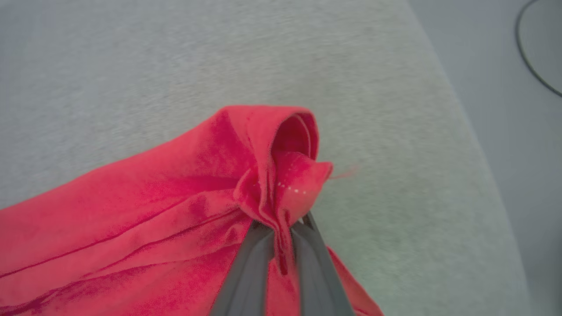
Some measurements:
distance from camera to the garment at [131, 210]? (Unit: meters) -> 0.136m
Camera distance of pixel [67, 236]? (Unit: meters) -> 0.134m
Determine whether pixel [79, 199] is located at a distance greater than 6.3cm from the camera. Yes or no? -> yes
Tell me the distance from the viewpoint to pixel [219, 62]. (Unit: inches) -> 6.8in
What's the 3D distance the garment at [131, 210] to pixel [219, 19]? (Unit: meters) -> 0.165m
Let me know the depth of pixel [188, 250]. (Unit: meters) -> 0.130m
